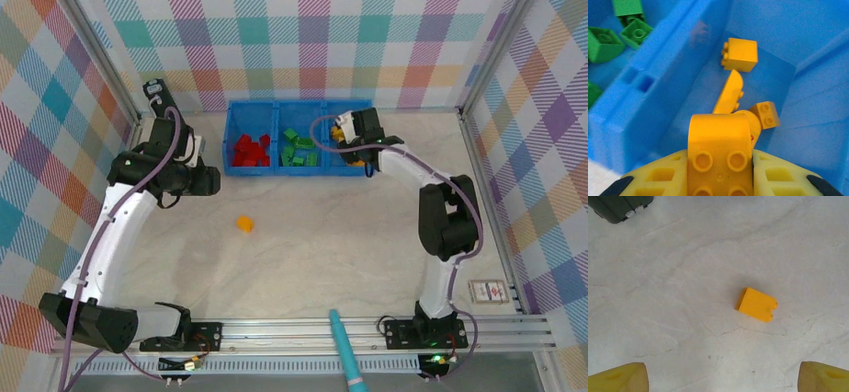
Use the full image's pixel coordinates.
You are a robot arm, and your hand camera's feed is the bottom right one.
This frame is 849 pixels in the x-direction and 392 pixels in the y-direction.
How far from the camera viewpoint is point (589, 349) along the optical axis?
32.9 cm

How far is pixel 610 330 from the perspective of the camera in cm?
33.1

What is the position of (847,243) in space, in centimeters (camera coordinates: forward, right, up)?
(35.7, 18.0, 7.1)

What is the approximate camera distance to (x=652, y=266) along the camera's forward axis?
1.102 ft

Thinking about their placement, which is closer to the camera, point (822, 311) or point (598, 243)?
point (598, 243)

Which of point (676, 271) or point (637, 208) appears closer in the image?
point (637, 208)

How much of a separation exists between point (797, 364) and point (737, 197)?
0.238m

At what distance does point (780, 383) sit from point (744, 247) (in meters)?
0.186

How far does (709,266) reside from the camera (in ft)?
1.121

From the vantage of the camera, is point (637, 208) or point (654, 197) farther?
point (654, 197)

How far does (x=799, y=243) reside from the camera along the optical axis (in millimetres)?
352

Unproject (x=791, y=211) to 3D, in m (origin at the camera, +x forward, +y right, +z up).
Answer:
(0.351, 0.100, 0.113)

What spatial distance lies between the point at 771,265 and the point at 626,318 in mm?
200

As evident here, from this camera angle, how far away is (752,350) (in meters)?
0.346

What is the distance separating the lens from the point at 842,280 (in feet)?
1.168

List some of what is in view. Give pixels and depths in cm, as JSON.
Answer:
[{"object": "loose orange brick", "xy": [757, 303], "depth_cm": 31.5}]

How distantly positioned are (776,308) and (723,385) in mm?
122

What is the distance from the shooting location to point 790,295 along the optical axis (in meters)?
0.350
